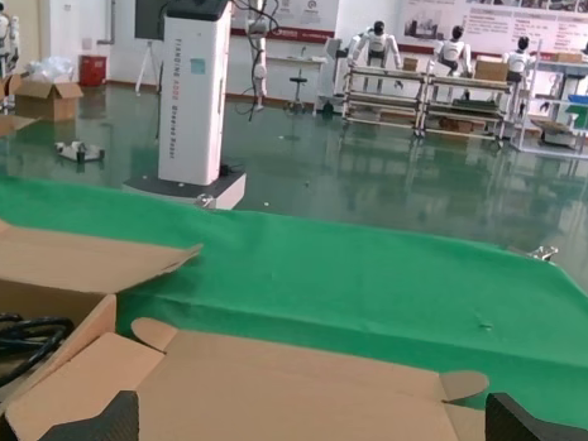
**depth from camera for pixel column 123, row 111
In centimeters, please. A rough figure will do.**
594 centimetres

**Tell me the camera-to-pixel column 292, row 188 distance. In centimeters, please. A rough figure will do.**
380 centimetres

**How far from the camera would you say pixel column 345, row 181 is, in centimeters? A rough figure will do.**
413 centimetres

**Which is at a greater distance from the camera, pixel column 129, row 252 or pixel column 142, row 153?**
pixel column 142, row 153

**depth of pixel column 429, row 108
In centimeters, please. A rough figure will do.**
635 centimetres

